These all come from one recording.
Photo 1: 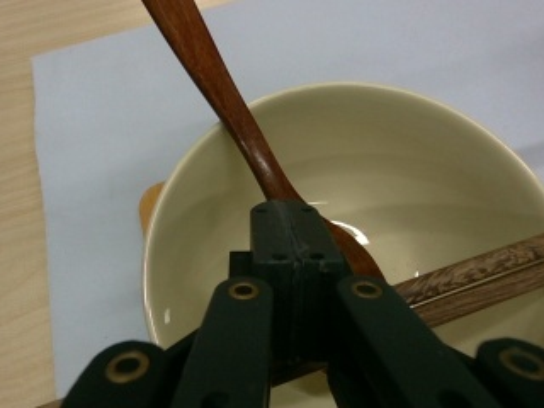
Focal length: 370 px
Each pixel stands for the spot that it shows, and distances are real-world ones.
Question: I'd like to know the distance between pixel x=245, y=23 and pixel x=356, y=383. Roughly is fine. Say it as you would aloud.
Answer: Twenty-two centimetres

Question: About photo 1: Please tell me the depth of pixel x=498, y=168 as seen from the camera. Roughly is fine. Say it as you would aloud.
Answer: Twelve centimetres

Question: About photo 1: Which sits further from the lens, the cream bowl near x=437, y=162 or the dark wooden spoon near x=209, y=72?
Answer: The cream bowl

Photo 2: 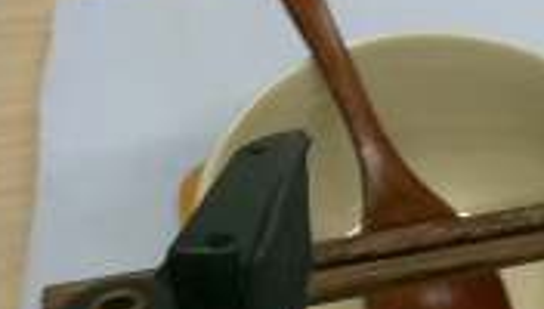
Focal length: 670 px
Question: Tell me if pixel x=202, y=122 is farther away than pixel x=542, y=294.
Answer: Yes

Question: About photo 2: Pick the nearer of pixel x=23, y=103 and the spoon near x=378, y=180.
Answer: The spoon near x=378, y=180

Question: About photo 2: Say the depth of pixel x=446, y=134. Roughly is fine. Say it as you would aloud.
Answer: Twenty-one centimetres

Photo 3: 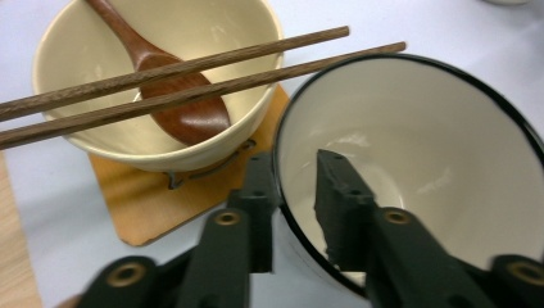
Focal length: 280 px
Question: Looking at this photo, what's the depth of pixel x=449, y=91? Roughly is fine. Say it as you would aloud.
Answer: Twelve centimetres

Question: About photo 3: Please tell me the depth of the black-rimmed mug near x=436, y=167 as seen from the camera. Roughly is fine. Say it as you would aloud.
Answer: Fourteen centimetres

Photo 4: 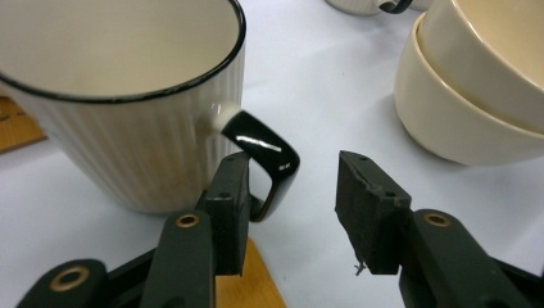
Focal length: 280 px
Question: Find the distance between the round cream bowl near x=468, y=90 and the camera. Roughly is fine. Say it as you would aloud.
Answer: Fifteen centimetres

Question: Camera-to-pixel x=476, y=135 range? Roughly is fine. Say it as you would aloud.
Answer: Sixteen centimetres

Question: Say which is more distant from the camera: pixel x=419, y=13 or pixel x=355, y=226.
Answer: Pixel x=419, y=13

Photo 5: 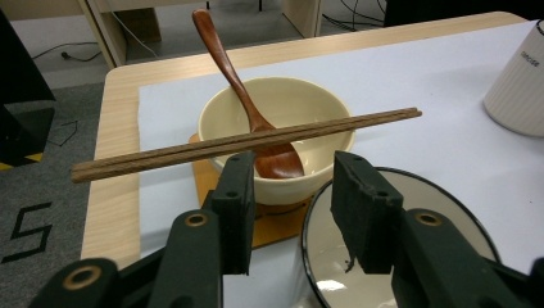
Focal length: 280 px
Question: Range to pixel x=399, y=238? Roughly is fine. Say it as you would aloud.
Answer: Seven centimetres

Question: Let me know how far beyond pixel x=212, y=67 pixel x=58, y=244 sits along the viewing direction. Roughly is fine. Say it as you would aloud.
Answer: Forty-six centimetres

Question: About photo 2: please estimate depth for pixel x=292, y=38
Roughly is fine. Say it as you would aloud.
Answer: Thirty centimetres

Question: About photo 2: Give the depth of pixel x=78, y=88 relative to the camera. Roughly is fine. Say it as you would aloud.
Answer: Twenty-nine centimetres

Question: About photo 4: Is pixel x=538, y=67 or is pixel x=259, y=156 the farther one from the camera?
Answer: Pixel x=538, y=67

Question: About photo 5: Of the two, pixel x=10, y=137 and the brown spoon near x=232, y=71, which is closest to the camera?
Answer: The brown spoon near x=232, y=71

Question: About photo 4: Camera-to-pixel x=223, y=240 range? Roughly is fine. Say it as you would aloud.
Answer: Seven centimetres

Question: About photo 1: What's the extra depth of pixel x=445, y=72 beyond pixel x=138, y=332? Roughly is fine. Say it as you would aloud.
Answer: Five centimetres

